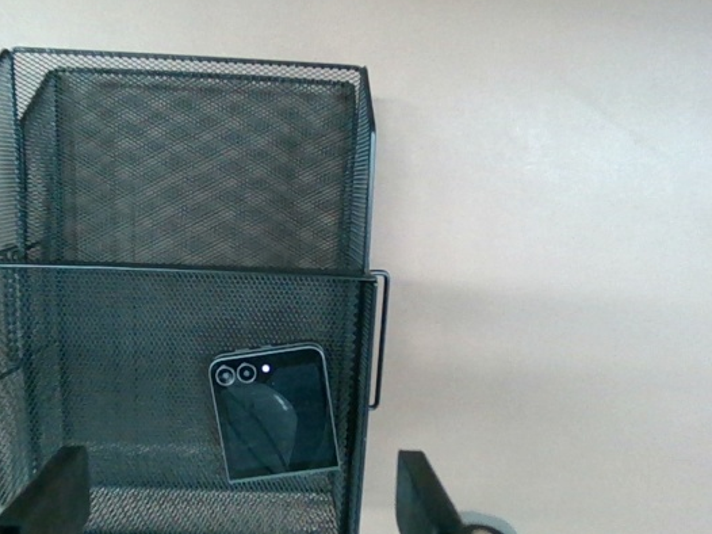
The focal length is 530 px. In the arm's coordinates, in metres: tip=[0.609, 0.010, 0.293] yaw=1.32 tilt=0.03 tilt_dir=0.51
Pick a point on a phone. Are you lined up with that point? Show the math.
Phone: at (271, 391)
Where the gripper would land: (258, 295)
Gap right in the picture ≈ 0.009 m
Gap up in the picture ≈ -0.049 m
Picture right, in the arm's axes = (cos(yaw), sin(yaw)) = (cos(1.32), sin(1.32)) = (0.248, 0.969)
Picture up, in the arm's axes = (-sin(yaw), cos(yaw)) = (-0.969, 0.248)
Move = gap right · picture right + gap up · picture up = 0.009 · (0.248, 0.969) + (-0.049) · (-0.969, 0.248) = (0.050, -0.003) m
Target = tip + move = (0.609, 0.010) + (0.050, -0.003) = (0.659, 0.007) m
Distance to move = √(0.050² + (-0.003)²) = 0.050 m
Lined up (within 0.02 m)? 0.050 ≥ 0.02, so no
